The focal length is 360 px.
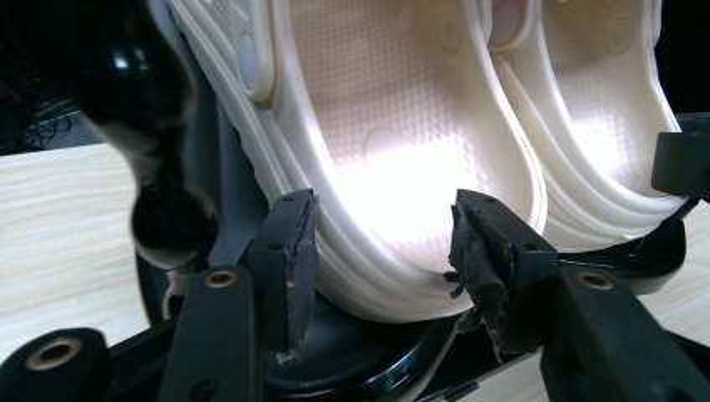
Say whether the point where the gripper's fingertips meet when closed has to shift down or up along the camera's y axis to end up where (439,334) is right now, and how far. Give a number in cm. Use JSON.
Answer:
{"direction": "down", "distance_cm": 4.1}

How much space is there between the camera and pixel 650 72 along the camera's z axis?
16.7cm

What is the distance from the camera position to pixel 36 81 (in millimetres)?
1502

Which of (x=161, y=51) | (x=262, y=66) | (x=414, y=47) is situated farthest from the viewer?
(x=414, y=47)

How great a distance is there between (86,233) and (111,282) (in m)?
0.060

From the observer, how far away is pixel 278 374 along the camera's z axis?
0.374 feet

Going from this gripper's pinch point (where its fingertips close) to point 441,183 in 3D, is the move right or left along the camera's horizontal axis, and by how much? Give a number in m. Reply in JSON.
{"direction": "right", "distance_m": 0.022}

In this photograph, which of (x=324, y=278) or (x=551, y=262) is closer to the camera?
(x=551, y=262)

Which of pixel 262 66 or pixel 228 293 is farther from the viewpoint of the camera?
pixel 262 66

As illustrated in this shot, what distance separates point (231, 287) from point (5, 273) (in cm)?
29.9

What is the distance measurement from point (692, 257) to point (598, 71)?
0.285m

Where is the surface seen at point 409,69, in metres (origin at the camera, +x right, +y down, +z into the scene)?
(0.021, -0.051, 0.141)

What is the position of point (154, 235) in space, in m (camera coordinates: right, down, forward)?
(-0.039, 0.007, 0.070)

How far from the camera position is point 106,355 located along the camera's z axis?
0.182ft

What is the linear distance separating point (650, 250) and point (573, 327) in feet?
0.562

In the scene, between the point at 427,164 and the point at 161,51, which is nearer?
the point at 161,51

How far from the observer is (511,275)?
0.072 meters

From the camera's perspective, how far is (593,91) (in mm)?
176

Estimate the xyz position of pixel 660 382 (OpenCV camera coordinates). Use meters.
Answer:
(0.039, 0.023, 0.046)

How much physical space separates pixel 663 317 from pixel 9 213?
21.15 inches

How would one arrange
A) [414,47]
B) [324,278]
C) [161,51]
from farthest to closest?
[414,47] > [324,278] > [161,51]

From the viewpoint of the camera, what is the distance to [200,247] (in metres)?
0.066

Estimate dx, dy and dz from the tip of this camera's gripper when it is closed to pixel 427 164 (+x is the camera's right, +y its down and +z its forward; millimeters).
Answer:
(17, -21, 22)

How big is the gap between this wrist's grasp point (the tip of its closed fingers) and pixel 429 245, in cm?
2.2

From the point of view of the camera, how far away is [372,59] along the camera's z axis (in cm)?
14.0

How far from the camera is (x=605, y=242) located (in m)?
0.156

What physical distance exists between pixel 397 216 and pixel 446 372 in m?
0.144
